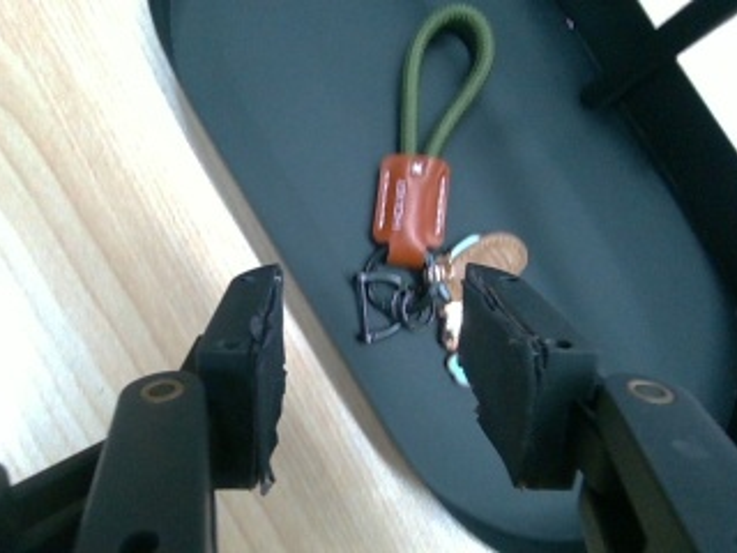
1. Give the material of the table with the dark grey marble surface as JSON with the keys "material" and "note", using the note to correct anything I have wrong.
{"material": "wood or wood-look", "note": "The table surface is not dark grey marble; it is pale with a wood grain."}
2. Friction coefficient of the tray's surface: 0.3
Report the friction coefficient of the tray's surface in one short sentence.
The tray's surface has a friction coefficient of 0.3.
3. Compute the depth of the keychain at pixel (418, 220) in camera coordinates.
18.8 centimeters.
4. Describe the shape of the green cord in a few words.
A narrow, elongated loop
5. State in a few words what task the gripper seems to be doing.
Probably picking up or placing a keychain
